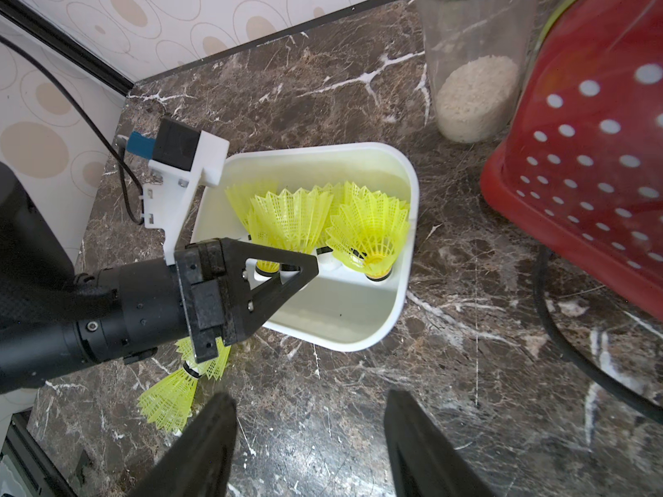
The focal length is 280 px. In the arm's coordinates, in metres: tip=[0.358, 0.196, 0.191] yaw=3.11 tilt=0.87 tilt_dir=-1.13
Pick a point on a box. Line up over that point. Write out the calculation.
Box: pixel (387, 326)
Where the gripper would land: (408, 363)
Offset right in the picture ~ -0.001 m
Offset up in the picture ~ 0.028 m
Picture right, in the arm's axes = (cos(yaw), sin(yaw)) = (cos(3.11), sin(3.11)) = (-1.000, 0.032)
Picture up, in the arm's axes = (-sin(yaw), cos(yaw)) = (-0.032, -1.000)
Move = offset right * picture right + offset up * picture up = -0.001 * (-1.000, 0.032) + 0.028 * (-0.032, -1.000) = (0.000, -0.028) m
Goal = tip + move = (0.358, 0.196) + (0.000, -0.028) = (0.358, 0.168) m
Distance to move = sqrt(0.000**2 + (-0.028)**2) = 0.028 m
Lined up before the move (within 0.02 m)? 0.028 >= 0.02, so no
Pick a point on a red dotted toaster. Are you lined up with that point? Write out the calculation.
Red dotted toaster: pixel (625, 172)
Where the gripper would land: (408, 363)
Offset right in the picture ~ 0.114 m
Offset up in the picture ~ 0.082 m
Picture right, in the arm's axes = (cos(yaw), sin(yaw)) = (cos(3.11), sin(3.11)) = (-1.000, 0.032)
Picture up, in the arm's axes = (-sin(yaw), cos(yaw)) = (-0.032, -1.000)
Move = offset right * picture right + offset up * picture up = 0.114 * (-1.000, 0.032) + 0.082 * (-0.032, -1.000) = (-0.117, -0.078) m
Goal = tip + move = (0.358, 0.196) + (-0.117, -0.078) = (0.241, 0.118) m
Distance to move = sqrt((-0.117)**2 + (-0.078)**2) = 0.141 m
Lined up (within 0.02 m)? 0.141 >= 0.02, so no
